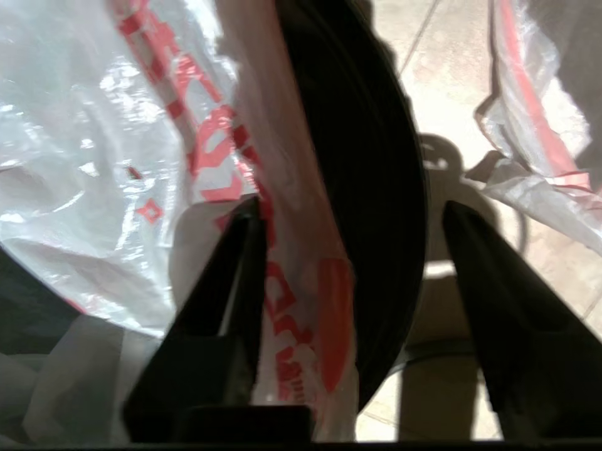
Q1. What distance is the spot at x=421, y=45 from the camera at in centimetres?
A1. About 36.2 centimetres from the camera.

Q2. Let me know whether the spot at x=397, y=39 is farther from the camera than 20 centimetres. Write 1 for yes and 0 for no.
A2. 1

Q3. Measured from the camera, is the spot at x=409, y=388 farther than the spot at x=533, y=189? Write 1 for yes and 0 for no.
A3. 1

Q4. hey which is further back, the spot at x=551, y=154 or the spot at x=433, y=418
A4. It would be the spot at x=433, y=418.

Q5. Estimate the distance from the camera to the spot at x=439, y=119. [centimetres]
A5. Maybe 38.0 centimetres.

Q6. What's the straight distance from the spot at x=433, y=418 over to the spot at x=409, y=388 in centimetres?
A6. Just about 5.4 centimetres.

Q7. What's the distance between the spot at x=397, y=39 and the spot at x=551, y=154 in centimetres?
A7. Just about 16.8 centimetres.

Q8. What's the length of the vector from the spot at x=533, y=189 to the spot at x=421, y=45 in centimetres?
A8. It comes to 16.6 centimetres.

